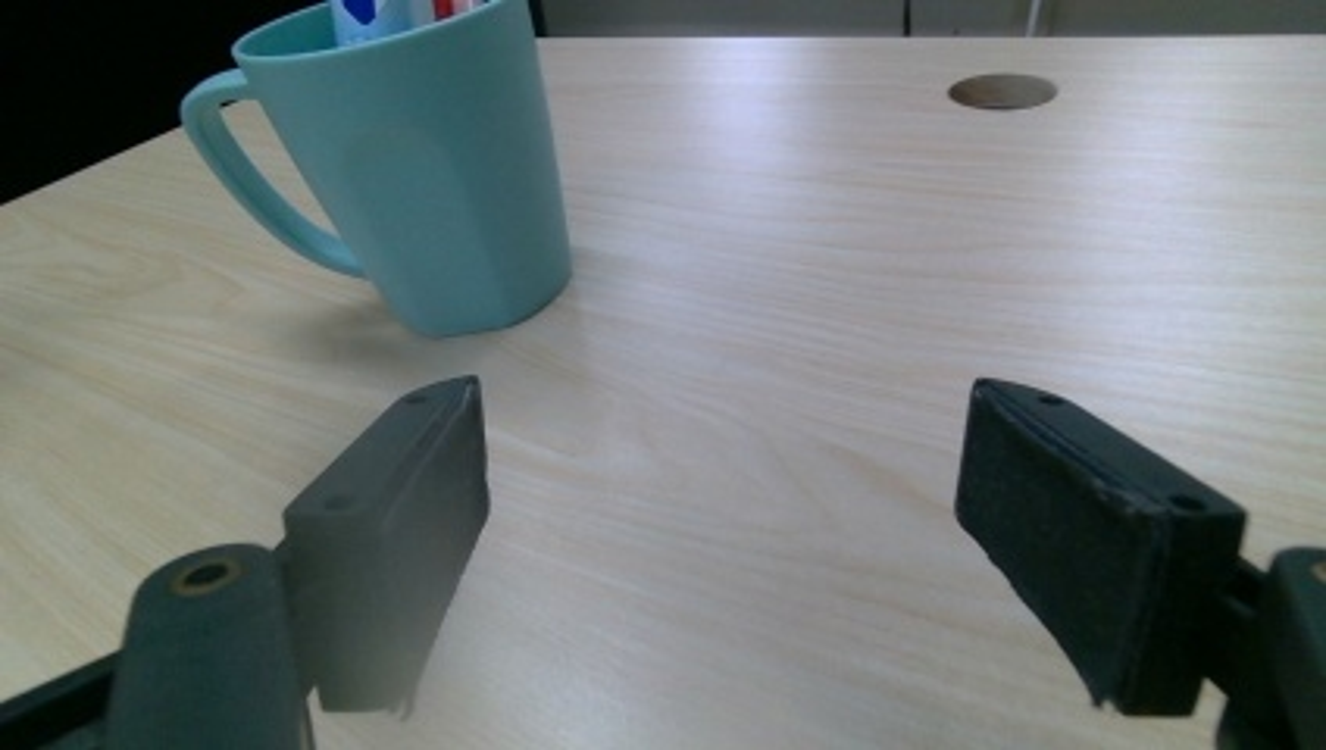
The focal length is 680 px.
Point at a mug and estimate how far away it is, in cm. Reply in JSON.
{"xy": [408, 114], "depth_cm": 18.4}
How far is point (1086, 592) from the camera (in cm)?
7.3
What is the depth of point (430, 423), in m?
0.083
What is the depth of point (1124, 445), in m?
0.076
